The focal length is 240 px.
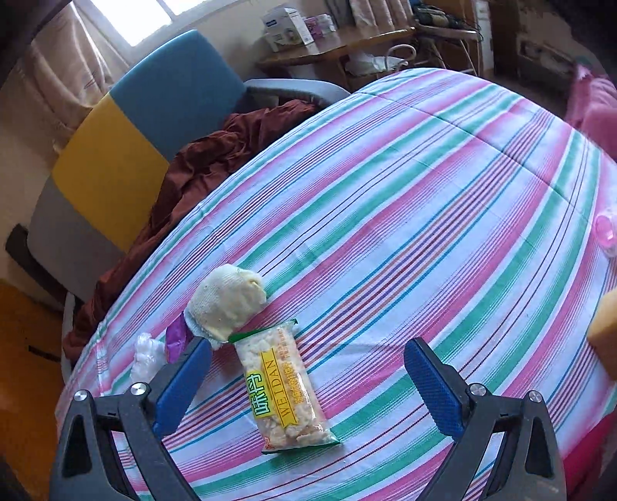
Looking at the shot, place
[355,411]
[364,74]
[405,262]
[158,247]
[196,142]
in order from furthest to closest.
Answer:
[364,74] → [196,142] → [158,247] → [405,262] → [355,411]

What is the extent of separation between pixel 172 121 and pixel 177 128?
3.4 centimetres

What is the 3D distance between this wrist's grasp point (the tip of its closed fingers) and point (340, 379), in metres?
0.060

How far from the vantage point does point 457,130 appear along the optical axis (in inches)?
8.59

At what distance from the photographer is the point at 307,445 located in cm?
13.2

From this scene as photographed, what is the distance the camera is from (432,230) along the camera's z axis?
0.183 meters

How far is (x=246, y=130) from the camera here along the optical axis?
0.472m

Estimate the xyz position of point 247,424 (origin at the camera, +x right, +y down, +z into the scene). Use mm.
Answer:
(-51, 133, 167)

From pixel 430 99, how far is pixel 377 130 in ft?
0.426

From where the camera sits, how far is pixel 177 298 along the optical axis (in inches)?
10.42

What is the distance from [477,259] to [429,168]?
0.112 meters

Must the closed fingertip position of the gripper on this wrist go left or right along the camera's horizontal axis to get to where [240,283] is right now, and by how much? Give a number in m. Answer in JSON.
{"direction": "left", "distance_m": 0.057}

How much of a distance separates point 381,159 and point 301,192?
0.326 ft

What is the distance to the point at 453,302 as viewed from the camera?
152 millimetres

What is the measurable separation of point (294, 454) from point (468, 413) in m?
0.145

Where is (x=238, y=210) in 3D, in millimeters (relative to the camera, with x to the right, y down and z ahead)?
(-88, -76, 288)

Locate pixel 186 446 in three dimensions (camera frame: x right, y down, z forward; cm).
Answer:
(-12.7, 18.5, 17.2)

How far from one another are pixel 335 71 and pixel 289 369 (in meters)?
0.815

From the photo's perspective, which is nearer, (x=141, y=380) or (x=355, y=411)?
(x=355, y=411)

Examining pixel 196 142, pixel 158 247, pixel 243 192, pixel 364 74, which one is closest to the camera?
pixel 243 192

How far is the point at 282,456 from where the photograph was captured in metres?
0.144

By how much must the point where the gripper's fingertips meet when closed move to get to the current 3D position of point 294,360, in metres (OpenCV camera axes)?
(-0.010, 0.031, 0.037)

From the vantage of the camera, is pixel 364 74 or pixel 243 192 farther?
pixel 364 74

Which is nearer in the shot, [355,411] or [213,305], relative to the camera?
[355,411]

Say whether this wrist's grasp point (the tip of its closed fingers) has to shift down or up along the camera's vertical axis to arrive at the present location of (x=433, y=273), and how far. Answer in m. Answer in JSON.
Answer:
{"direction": "up", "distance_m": 0.034}

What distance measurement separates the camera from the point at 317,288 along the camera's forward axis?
0.202 metres

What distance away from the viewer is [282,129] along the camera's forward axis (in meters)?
0.430
